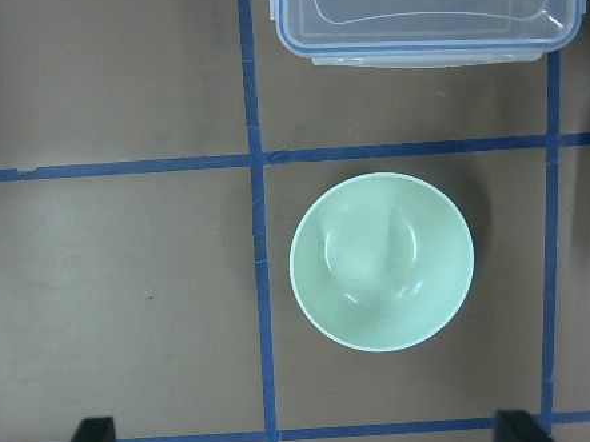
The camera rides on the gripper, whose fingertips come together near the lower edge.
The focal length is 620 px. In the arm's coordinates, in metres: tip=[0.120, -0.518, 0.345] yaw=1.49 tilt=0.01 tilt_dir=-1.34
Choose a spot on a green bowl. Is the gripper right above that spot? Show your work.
Green bowl: at (381, 247)
Spot straight below the gripper: (275, 234)
Error right in the image: about 0.086 m
Error up in the image: about -0.011 m
Image right, in the arm's axes = (cos(yaw), sin(yaw)) = (cos(1.49), sin(1.49)) = (0.081, 0.997)
Image up, in the arm's axes = (-sin(yaw), cos(yaw)) = (-0.997, 0.081)
Move = error right * image right + error up * image up = 0.086 * (0.081, 0.997) + (-0.011) * (-0.997, 0.081) = (0.018, 0.085) m
Goal = tip + move = (0.120, -0.518) + (0.018, 0.085) = (0.138, -0.433) m
Distance to move = sqrt(0.018^2 + 0.085^2) = 0.087 m
Lined up (within 0.02 m)? 0.087 >= 0.02, so no
